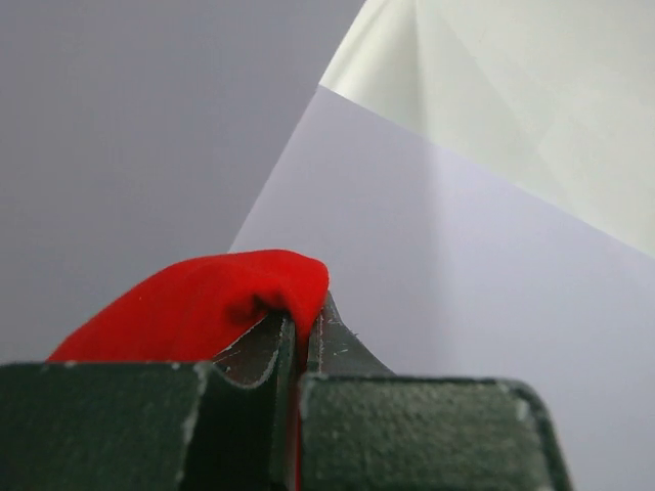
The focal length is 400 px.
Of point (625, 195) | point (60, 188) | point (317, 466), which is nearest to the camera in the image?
point (317, 466)

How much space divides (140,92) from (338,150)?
0.23 meters

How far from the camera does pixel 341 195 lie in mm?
475

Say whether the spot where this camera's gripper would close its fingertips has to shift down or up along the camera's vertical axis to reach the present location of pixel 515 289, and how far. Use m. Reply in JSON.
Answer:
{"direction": "down", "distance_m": 0.031}

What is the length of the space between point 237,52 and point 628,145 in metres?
0.51

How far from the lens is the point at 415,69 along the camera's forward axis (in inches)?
20.77

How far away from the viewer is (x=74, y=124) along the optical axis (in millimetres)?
442

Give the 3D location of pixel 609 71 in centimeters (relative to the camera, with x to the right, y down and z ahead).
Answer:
(38.2, -23.9, 53.4)

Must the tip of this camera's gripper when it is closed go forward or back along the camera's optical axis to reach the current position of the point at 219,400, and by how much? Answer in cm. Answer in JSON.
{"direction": "back", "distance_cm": 10.8}

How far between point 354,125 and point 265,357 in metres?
0.45

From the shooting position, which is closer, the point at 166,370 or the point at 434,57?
the point at 166,370

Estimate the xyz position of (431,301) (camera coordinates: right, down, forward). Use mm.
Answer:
(120, 60, 455)

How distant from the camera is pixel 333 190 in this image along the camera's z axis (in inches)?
18.76

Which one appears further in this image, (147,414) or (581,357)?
(581,357)

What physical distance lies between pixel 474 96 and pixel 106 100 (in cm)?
45.1

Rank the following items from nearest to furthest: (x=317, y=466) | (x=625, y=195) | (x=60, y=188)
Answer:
1. (x=317, y=466)
2. (x=60, y=188)
3. (x=625, y=195)

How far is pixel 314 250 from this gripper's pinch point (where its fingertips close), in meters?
0.31

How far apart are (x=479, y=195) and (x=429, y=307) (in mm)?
152

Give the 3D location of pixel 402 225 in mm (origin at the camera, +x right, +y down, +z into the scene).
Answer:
(90, -27, 472)

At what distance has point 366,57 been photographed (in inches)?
20.52

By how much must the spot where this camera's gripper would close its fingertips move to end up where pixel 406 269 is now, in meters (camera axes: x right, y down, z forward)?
(0.099, 0.007, 0.312)

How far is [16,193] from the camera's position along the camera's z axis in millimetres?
436

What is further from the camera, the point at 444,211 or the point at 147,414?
the point at 444,211

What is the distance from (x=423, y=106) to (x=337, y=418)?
0.54 m

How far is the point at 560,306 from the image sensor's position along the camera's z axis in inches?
18.28

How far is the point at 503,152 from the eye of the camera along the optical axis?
0.52 m

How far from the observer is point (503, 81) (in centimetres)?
53.1
